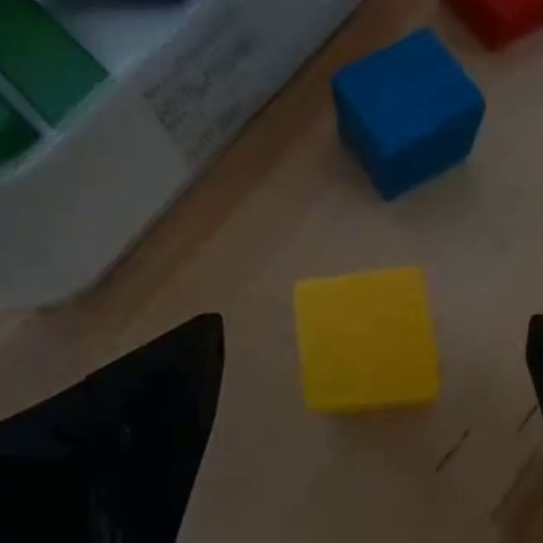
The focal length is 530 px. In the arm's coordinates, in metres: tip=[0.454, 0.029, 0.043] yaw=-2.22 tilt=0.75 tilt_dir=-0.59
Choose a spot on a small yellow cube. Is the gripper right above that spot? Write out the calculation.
Small yellow cube: pixel (366, 338)
Spot straight below the gripper: (383, 351)
Gap right in the picture ≈ -0.004 m
Gap up in the picture ≈ 0.003 m
Picture right, in the arm's axes = (cos(yaw), sin(yaw)) = (cos(-2.22), sin(-2.22)) = (-0.605, -0.797)
Picture up, in the arm's axes = (-sin(yaw), cos(yaw)) = (0.797, -0.605)
Move = gap right × picture right + gap up × picture up = -0.004 × (-0.605, -0.797) + 0.003 × (0.797, -0.605) = (0.005, 0.001) m
New position = tip + move = (0.454, 0.029) + (0.005, 0.001) = (0.459, 0.030) m
Length of the move = √(0.005² + 0.001²) = 0.005 m
Lined up (within 0.02 m)? 0.005 < 0.02, so yes
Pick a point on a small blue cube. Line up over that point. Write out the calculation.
Small blue cube: pixel (408, 111)
Spot straight below the gripper: (383, 351)
Gap right in the picture ≈ 0.009 m
Gap up in the picture ≈ 0.061 m
Picture right, in the arm's axes = (cos(yaw), sin(yaw)) = (cos(-2.22), sin(-2.22)) = (-0.605, -0.797)
Picture up, in the arm's axes = (-sin(yaw), cos(yaw)) = (0.797, -0.605)
Move = gap right × picture right + gap up × picture up = 0.009 × (-0.605, -0.797) + 0.061 × (0.797, -0.605) = (0.043, -0.044) m
New position = tip + move = (0.454, 0.029) + (0.043, -0.044) = (0.497, -0.015) m
Length of the move = √(0.043² + (-0.044)²) = 0.062 m
Lined up already (within 0.02 m)? 0.062 ≥ 0.02, so no
